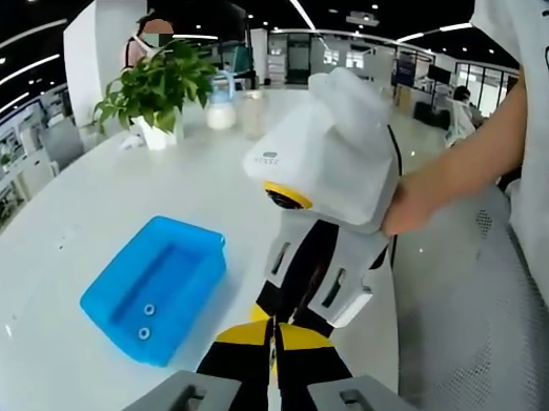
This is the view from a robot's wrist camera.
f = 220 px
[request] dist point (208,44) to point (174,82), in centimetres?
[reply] 535.7 cm.
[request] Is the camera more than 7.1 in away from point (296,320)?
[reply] No.
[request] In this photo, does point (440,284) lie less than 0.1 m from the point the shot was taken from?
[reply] No.
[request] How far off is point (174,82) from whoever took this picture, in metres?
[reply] 0.503 m.
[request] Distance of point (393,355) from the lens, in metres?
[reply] 0.170 m.
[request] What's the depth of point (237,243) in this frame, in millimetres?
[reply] 312 mm.
